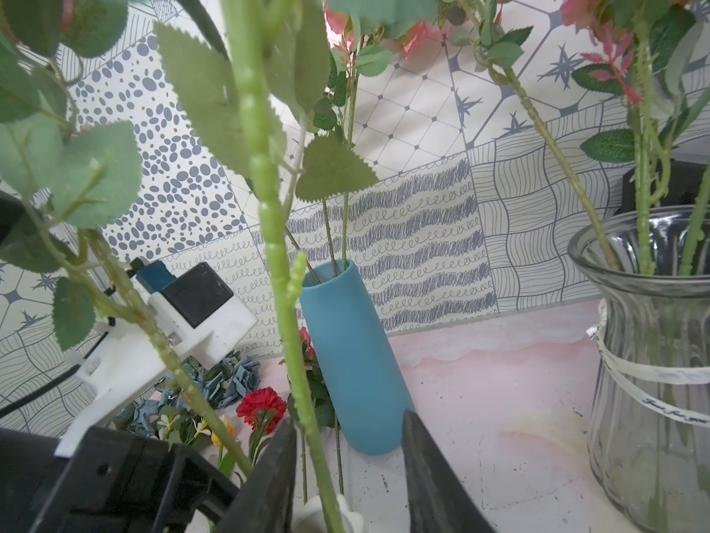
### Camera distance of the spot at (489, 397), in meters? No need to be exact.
0.39 meters

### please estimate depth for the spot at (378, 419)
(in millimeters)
347 millimeters

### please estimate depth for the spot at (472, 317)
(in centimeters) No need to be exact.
56 centimeters

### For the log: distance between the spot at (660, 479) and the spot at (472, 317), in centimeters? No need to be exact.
35 centimeters

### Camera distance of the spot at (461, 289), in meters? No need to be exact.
0.55 meters

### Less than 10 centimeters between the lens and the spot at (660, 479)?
no

